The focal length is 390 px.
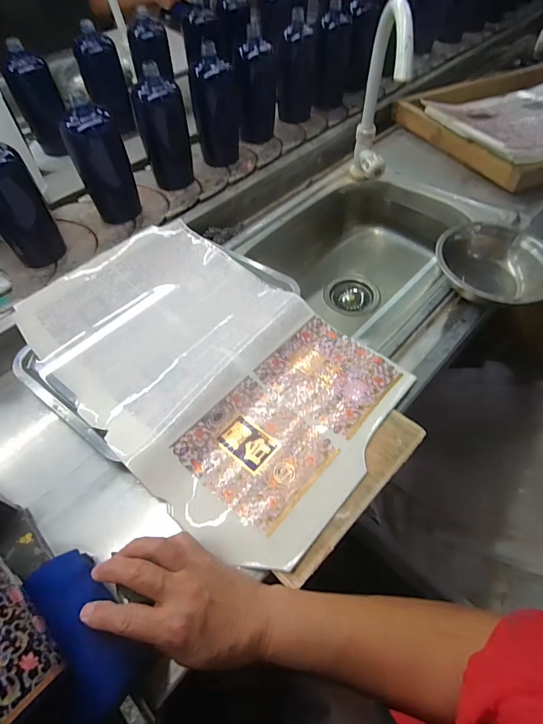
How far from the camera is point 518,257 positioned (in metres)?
0.568

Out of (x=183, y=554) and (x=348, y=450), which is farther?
(x=348, y=450)

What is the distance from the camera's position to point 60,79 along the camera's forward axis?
46.51 inches

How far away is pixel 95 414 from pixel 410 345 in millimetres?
416

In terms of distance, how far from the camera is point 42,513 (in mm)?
423

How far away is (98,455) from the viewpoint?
446mm

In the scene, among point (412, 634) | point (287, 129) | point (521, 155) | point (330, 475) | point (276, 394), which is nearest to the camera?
point (412, 634)

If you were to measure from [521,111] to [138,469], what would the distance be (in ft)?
3.576

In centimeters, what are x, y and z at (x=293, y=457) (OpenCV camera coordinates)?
(2.4, 10.7, 43.4)

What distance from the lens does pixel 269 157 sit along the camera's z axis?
803mm

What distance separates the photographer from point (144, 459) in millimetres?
426

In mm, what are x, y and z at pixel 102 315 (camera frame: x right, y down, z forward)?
(-245, -67, 566)

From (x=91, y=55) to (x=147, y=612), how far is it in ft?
3.200

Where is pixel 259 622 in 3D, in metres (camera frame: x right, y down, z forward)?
(-0.009, 0.211, 0.316)

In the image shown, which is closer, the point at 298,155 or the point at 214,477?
the point at 214,477

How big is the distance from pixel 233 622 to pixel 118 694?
9.8cm

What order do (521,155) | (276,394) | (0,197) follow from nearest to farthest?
(276,394) → (0,197) → (521,155)

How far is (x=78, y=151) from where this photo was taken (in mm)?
596

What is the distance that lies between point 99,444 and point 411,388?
374 mm

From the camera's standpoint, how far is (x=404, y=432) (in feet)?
1.465

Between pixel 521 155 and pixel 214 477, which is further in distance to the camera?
pixel 521 155

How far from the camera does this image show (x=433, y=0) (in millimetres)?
1077

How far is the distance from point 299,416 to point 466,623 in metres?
0.244
